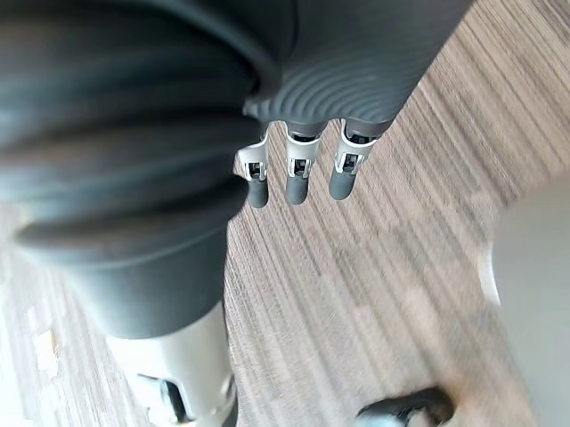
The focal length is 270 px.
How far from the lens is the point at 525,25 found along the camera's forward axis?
0.451 meters

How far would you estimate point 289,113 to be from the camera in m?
0.085

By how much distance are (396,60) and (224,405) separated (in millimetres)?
109

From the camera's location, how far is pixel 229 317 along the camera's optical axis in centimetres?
72.4

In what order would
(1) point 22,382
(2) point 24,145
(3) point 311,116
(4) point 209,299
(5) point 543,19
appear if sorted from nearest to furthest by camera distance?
(2) point 24,145, (4) point 209,299, (3) point 311,116, (5) point 543,19, (1) point 22,382

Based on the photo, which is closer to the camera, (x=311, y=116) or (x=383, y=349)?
(x=311, y=116)

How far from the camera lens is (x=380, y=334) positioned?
0.559 metres

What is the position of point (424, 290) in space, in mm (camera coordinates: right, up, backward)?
(284, -128, -524)

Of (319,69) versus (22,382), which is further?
(22,382)

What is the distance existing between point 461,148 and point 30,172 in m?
0.604

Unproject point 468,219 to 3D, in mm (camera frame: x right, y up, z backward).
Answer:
(347, 10, -490)

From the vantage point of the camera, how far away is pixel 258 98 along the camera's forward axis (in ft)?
0.218

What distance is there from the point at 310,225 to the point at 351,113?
0.537 m

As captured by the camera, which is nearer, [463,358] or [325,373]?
[463,358]

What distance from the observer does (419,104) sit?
0.525m

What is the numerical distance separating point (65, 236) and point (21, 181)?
0.036 feet

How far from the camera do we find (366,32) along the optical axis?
61 mm

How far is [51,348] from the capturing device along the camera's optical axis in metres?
1.123

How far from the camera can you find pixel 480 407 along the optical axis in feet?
1.587

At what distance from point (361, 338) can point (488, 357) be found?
0.222 m

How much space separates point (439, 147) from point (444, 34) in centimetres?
52.2

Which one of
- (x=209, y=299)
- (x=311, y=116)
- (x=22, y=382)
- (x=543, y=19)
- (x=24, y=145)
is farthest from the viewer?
(x=22, y=382)

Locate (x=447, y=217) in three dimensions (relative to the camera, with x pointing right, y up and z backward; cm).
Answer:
(31.7, 1.4, -50.5)
